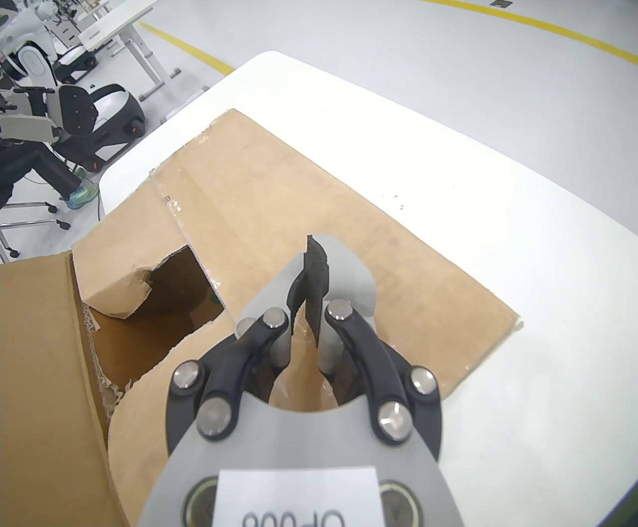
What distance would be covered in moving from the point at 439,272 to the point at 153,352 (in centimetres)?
26.2

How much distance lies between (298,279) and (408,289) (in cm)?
6.4

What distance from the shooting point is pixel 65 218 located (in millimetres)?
1670

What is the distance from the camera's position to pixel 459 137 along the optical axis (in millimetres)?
349

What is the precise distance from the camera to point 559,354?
21.4 centimetres

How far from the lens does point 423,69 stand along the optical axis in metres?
1.286

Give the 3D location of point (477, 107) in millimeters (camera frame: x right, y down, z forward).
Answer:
(824, -723, 1088)

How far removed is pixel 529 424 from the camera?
0.657 ft

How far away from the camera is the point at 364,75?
1404 mm

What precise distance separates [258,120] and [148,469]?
56.8 cm

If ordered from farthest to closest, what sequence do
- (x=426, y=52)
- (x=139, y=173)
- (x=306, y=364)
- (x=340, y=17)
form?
(x=340, y=17)
(x=426, y=52)
(x=139, y=173)
(x=306, y=364)

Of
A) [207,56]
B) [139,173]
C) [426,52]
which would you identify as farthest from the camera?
[207,56]

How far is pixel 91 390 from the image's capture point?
16.7 centimetres

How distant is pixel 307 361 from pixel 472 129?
1.354m

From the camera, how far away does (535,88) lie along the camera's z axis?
103.8 cm

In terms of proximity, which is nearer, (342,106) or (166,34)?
(342,106)

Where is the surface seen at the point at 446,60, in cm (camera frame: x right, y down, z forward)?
(79.4, -112.2, 126.9)

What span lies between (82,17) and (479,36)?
4892 mm

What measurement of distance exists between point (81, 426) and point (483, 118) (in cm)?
153.6

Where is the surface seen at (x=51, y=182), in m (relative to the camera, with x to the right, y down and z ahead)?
(-1.687, -0.492, 1.483)

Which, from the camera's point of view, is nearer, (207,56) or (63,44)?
(207,56)

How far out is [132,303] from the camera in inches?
8.56

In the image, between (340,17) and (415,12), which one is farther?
(340,17)
